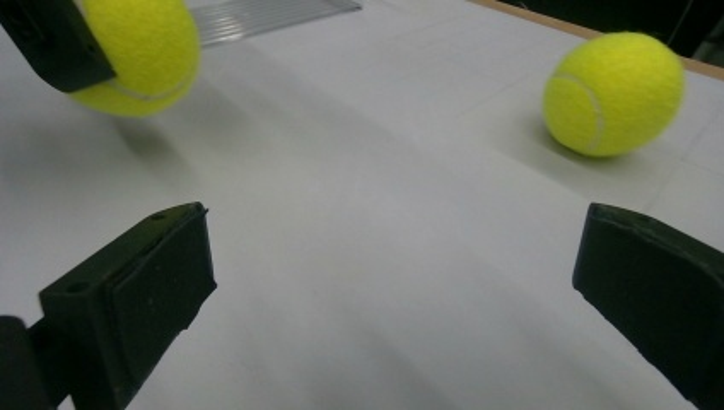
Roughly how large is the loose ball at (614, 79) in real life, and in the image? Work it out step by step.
True span ≈ 6.4 cm
Edge pixels: (614, 33), (614, 156)
Apparent span = 156 - 33 = 123 px
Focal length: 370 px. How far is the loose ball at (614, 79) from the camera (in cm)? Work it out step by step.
Distance = focal length · true span / apparent span = 370 · 6.4 / 123 = 19.3 cm
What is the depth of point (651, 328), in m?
0.074
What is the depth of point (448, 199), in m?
0.192
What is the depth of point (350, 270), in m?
0.158
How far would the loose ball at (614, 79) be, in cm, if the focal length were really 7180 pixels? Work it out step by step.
Distance = focal length · true span / apparent span = 7180 · 6.4 / 123 = 373.6 cm
